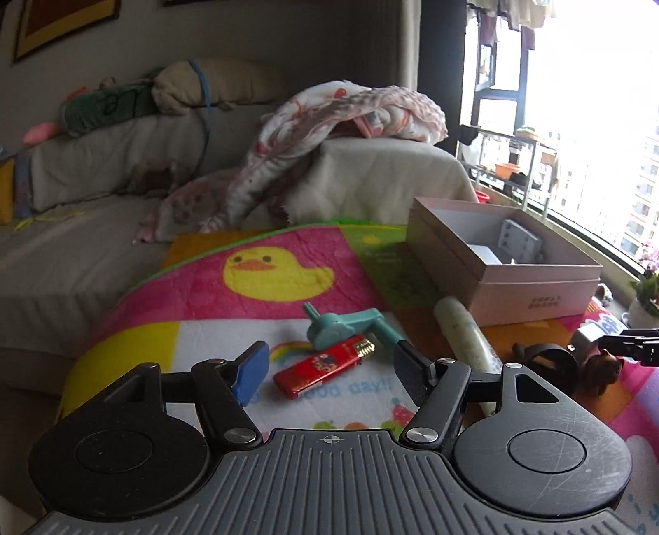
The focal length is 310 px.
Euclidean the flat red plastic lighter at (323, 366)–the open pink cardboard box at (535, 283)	21.5 cm
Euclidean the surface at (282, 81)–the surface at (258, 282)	91.1 cm
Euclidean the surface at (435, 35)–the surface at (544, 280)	102.4 cm
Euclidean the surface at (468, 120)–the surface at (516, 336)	329.5 cm
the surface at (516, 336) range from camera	25.6 cm
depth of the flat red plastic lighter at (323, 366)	20.6 cm
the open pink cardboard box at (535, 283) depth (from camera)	25.0 cm
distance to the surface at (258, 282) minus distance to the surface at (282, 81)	-60.6 cm
